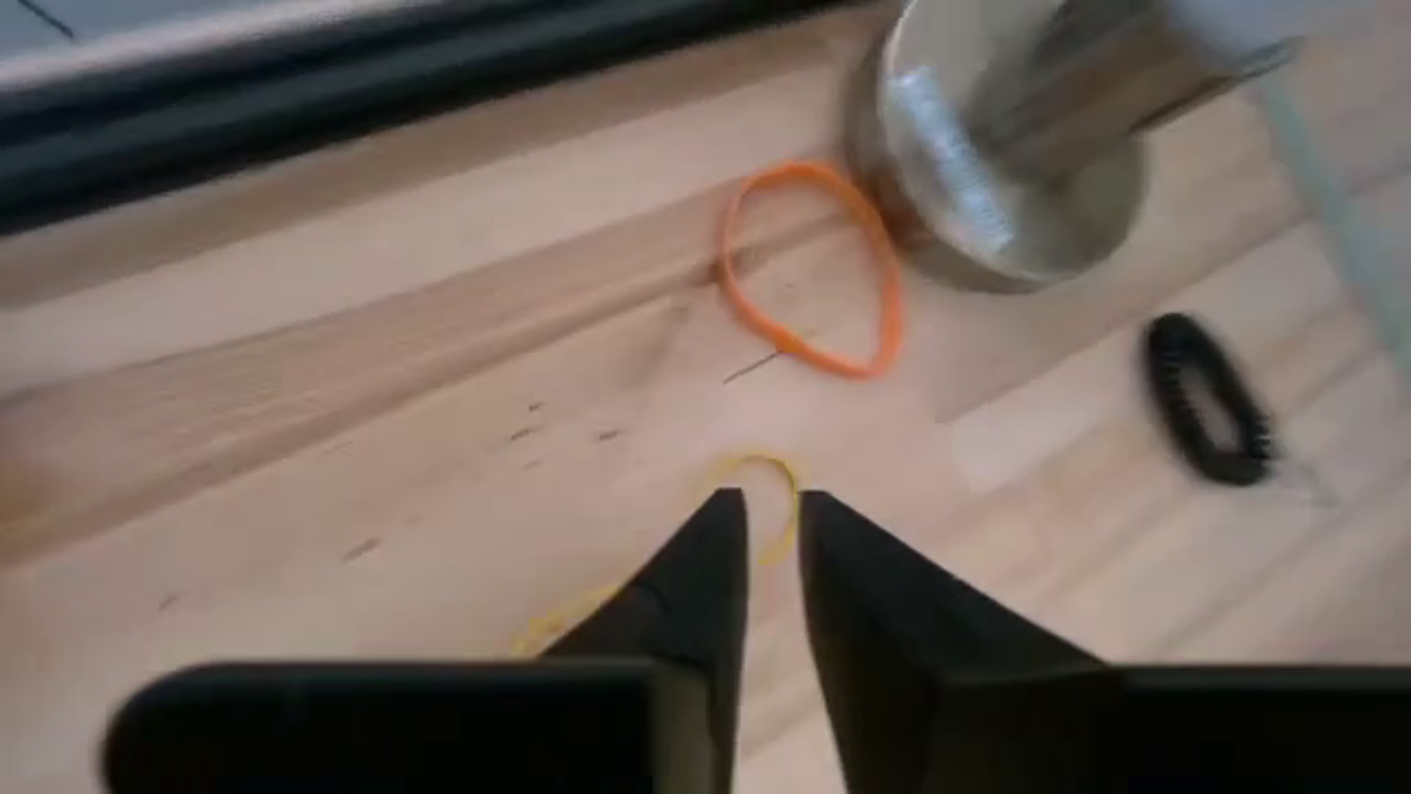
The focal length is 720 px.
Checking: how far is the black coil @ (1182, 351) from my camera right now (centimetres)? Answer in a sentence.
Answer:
In this image, the depth of the black coil @ (1182, 351) is roughly 22.8 centimetres.
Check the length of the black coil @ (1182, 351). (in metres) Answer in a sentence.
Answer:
Taking its longest dimension, the black coil @ (1182, 351) measures about 0.060 metres.
